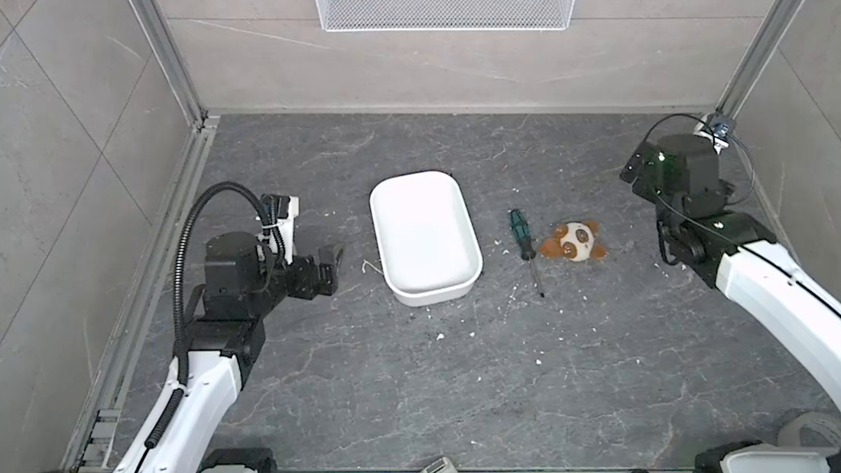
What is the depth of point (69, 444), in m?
0.85
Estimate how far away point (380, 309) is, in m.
0.94
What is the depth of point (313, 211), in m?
1.07
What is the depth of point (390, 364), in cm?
87.8
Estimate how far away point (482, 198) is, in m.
1.08
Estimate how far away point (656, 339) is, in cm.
90.9
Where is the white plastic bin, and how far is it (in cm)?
(430, 247), 101.3 cm
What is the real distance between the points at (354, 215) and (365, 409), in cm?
35.4
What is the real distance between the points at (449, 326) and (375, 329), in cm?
12.1
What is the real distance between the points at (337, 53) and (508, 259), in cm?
54.0
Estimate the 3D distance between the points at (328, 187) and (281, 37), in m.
0.32
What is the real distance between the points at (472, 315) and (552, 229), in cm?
22.1
